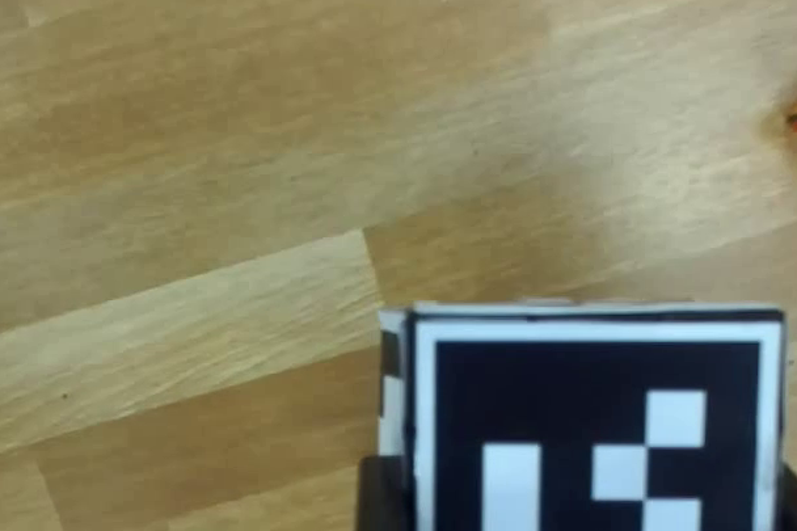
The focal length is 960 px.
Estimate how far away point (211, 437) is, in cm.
23.2
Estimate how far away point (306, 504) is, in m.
0.234
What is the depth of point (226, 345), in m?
0.228
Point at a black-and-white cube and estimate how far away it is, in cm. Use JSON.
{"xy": [585, 429], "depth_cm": 14.6}
